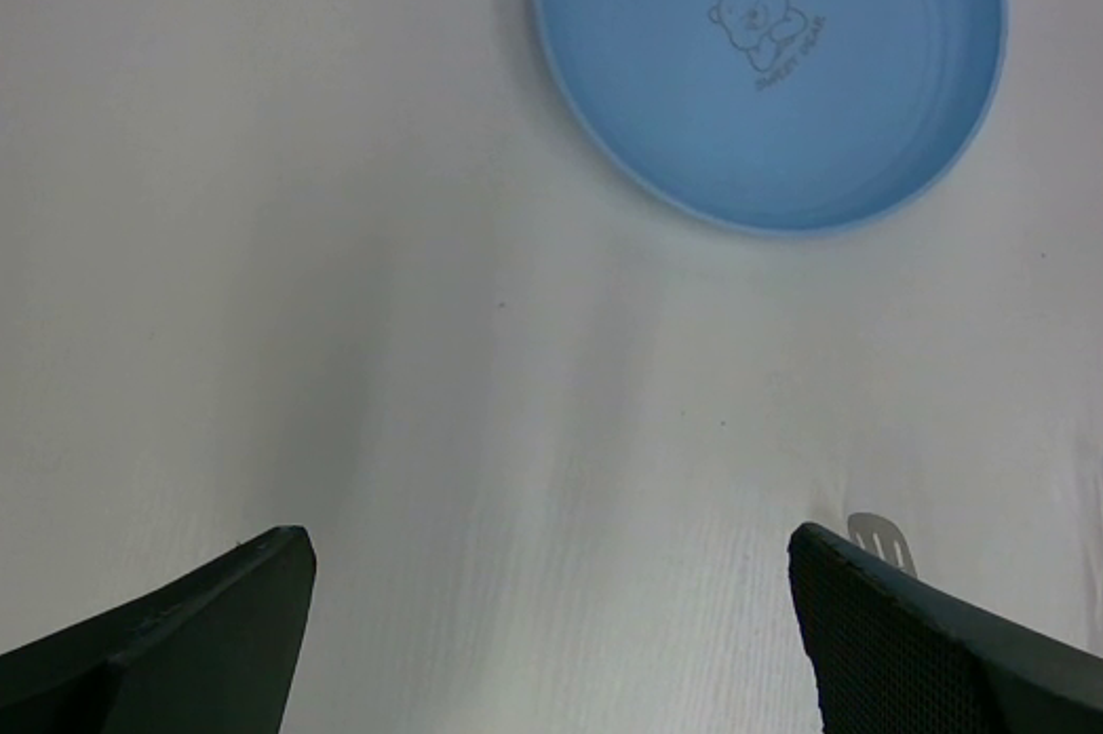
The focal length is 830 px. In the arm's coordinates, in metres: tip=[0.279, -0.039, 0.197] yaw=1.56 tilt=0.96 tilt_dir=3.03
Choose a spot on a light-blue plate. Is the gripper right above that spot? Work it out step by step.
Light-blue plate: at (783, 81)
Spot straight below the gripper: (482, 526)
Offset right in the image ≈ 0.126 m
Offset up in the image ≈ 0.187 m
Image right, in the arm's axes = (cos(yaw), sin(yaw)) = (cos(1.56), sin(1.56)) = (0.011, 1.000)
Image up, in the arm's axes = (-sin(yaw), cos(yaw)) = (-1.000, 0.011)
Move = offset right · image right + offset up · image up = 0.126 · (0.011, 1.000) + 0.187 · (-1.000, 0.011) = (-0.186, 0.128) m
New position = tip + move = (0.279, -0.039) + (-0.186, 0.128) = (0.093, 0.089) m
Length of the move = √((-0.186)² + 0.128²) = 0.226 m
Lined up (within 0.02 m)? 0.226 ≥ 0.02, so no
